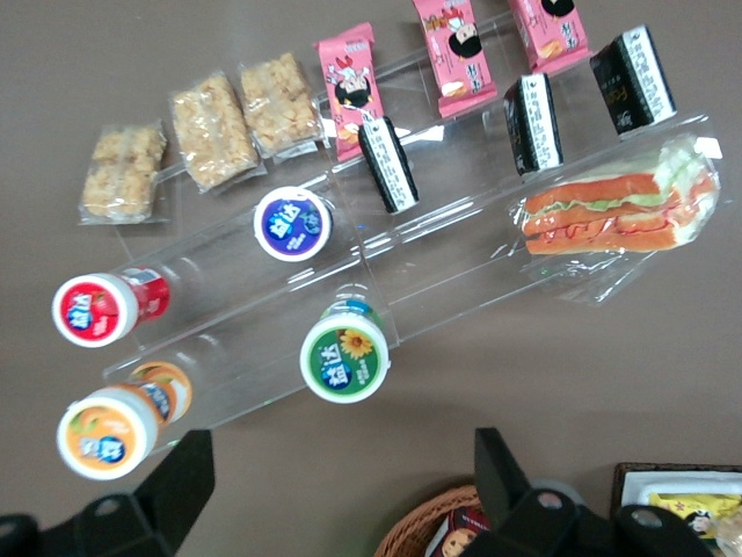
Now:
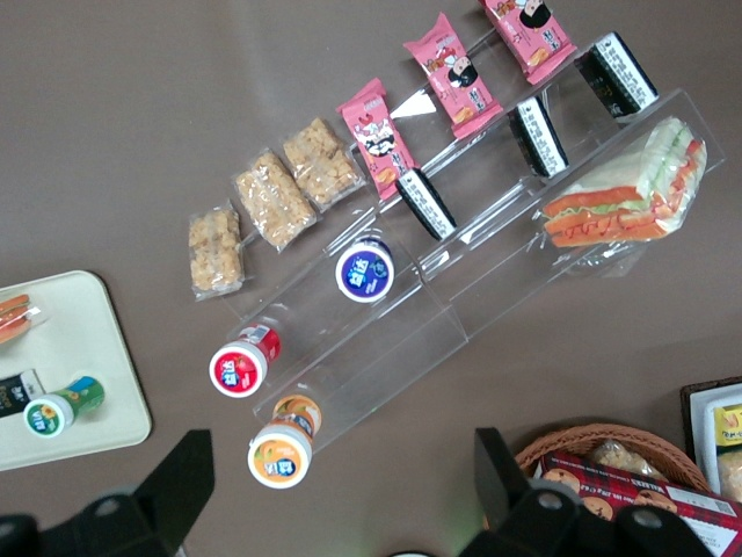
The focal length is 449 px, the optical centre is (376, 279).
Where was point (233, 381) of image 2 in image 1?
[83, 322]
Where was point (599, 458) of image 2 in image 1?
hidden
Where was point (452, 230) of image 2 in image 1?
[412, 203]
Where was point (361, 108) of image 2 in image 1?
[341, 48]
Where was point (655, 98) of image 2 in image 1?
[673, 113]
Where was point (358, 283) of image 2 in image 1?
[281, 234]
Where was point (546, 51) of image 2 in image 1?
[560, 46]
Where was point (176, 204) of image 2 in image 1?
[94, 109]
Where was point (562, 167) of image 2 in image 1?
[555, 163]
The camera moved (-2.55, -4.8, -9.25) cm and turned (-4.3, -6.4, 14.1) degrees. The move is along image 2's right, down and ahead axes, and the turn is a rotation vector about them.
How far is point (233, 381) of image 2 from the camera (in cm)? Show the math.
Same point in image 1: (83, 322)
Lens distortion: small
Without the rotation = (83, 322) rotated by (4.3, 6.4, -14.1) degrees = (165, 346)
Parallax in x = 165 − 233 = -68 px
Pixels from centre = 165 − 376 = -211 px
Depth = (focal length × move right − pixels from centre × move ahead) / parallax = (449 × (-2.55) − (-211) × (-9.25)) / (-68) = (-1144.95 − 1951.75) / (-68) = -3096.7 / (-68) = 45.5 cm
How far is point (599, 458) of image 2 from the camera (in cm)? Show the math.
Same point in image 1: hidden, so can't triangulate
Estimated depth ≈ 58.2 cm
